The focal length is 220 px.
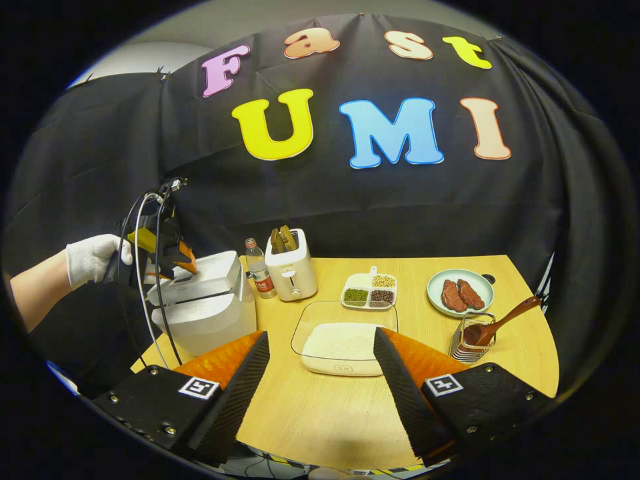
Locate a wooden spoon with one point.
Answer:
(523, 308)

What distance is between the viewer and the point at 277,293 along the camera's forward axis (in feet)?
1.999

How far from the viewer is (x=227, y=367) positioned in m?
0.087

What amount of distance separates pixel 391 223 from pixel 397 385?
0.746 meters

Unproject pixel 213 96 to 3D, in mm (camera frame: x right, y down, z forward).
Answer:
(-466, -720, 647)

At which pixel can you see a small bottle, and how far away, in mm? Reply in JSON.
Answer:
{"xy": [257, 268], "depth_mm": 584}

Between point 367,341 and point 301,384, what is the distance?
182 mm

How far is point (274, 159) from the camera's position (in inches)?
29.45

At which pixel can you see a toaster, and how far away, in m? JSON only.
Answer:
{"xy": [291, 270], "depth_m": 0.545}

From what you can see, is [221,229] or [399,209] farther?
[221,229]

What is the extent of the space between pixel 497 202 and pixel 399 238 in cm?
45.3

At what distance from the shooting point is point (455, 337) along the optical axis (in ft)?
1.091

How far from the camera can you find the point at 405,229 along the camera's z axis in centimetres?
77.2

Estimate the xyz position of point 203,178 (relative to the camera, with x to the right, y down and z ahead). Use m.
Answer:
(-0.523, -0.318, 0.828)

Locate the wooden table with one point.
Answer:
[319, 413]

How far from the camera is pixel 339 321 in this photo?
0.504 m

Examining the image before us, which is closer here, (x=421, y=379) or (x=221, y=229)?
(x=421, y=379)

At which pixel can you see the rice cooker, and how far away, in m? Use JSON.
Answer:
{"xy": [205, 307], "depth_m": 0.398}

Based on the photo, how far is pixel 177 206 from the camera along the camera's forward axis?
34.47 inches

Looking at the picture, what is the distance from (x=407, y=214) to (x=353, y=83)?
59.2 cm

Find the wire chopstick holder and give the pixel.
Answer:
(471,340)

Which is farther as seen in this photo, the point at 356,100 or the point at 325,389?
the point at 356,100

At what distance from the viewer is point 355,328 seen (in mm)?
471
